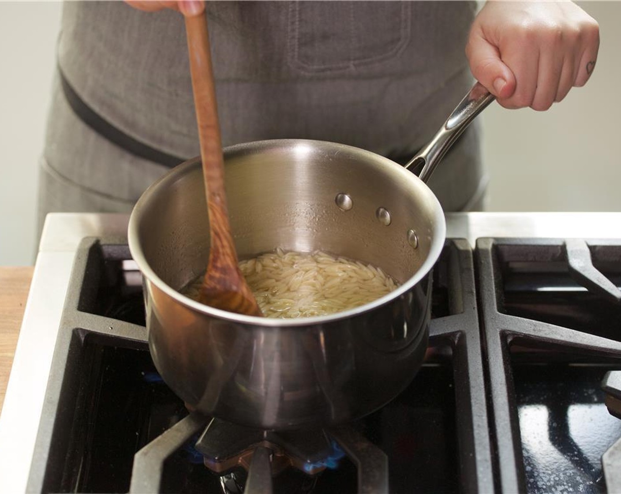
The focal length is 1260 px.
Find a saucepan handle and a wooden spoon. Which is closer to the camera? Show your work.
Saucepan handle: pixel (450, 132), depth ≈ 89.6 cm
Wooden spoon: pixel (222, 245), depth ≈ 80.8 cm
Depths: 80.8 < 89.6
Answer: wooden spoon
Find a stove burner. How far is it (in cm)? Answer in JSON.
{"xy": [278, 443], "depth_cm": 79.6}
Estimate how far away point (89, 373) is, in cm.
83.9
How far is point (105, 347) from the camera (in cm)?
86.5
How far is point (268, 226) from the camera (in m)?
0.948
